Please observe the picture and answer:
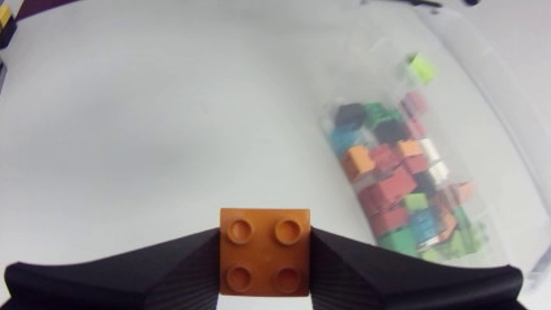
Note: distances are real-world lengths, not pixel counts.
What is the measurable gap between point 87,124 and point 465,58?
1.536 ft

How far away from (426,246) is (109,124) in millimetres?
361

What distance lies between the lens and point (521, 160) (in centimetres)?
45.1

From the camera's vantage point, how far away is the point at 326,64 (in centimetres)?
44.3

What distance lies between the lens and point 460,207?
0.587 ft

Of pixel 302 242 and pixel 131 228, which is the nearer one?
pixel 302 242

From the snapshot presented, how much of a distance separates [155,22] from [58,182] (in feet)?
0.976

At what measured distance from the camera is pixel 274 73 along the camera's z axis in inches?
16.08

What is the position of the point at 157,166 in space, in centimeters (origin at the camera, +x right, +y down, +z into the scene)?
(-12.7, 1.3, 30.5)

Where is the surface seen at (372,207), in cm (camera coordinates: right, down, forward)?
(10.4, 5.6, 30.4)

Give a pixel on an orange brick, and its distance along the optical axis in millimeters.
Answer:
(265,249), 94 millimeters

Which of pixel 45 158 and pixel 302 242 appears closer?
pixel 302 242

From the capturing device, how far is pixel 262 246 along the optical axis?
0.094 m

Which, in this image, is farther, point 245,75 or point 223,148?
point 245,75

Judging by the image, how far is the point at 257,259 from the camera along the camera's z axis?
0.093 m

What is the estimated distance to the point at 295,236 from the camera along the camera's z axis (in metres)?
0.095

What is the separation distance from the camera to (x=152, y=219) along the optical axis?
0.276 metres

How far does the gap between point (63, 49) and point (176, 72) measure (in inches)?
8.33
